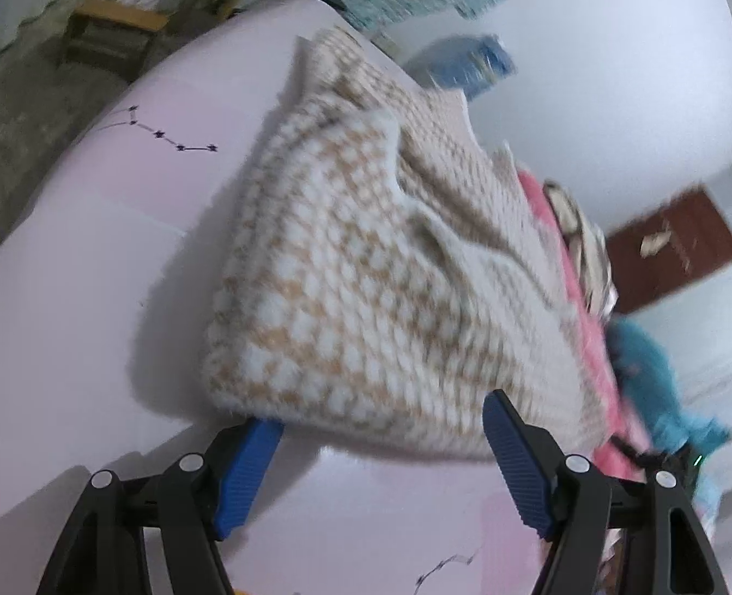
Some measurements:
the pale pink bed sheet at (106, 230)–the surface at (113, 307) distance (mm): 31
the pale pink bed sheet at (106, 230) z-depth (mm): 97
extra depth of the surface at (418, 328) over the surface at (229, 481) (mm): 87
the surface at (433, 514) camera range (mm): 141
the surface at (157, 288) or the surface at (244, 83) farther away: surface at (244, 83)
the surface at (113, 307) z-depth (mm): 92
the surface at (536, 167) range from camera (mm): 1950
the surface at (229, 481) → the surface at (157, 288) length (mm): 75
